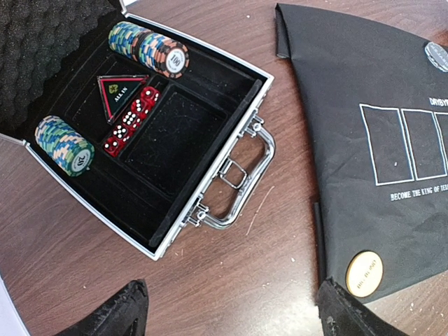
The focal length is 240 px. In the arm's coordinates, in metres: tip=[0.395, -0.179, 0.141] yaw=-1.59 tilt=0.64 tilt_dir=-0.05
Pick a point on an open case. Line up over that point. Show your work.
Open case: at (175, 140)
Going straight down, the gripper lands at: (231, 255)
Gap right in the image ≈ -0.057 m
Gap up in the image ≈ 0.113 m
Image right, in the arm's axes = (cos(yaw), sin(yaw)) = (cos(-1.59), sin(-1.59)) = (-0.019, -1.000)
Image up, in the arm's axes = (-sin(yaw), cos(yaw)) = (1.000, -0.019)
Move = gap right × image right + gap up × image up = -0.057 × (-0.019, -1.000) + 0.113 × (1.000, -0.019) = (0.114, 0.055) m
Target = tip + move = (0.395, -0.179) + (0.114, 0.055) = (0.509, -0.124) m
Distance to move = √(0.114² + 0.055²) = 0.127 m
Lined up to begin with (within 0.02 m)? 0.127 ≥ 0.02, so no
